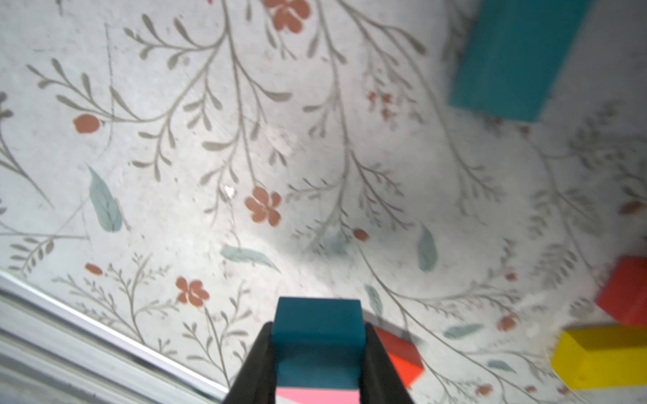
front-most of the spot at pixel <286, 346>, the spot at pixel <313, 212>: The spot at pixel <286, 346>
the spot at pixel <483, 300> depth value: 13.8 cm
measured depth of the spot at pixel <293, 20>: 8.7 cm
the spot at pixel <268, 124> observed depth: 10.0 cm
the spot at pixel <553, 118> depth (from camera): 10.2 cm
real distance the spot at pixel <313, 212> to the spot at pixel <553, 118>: 10.9 cm
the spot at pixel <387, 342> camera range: 13.9 cm
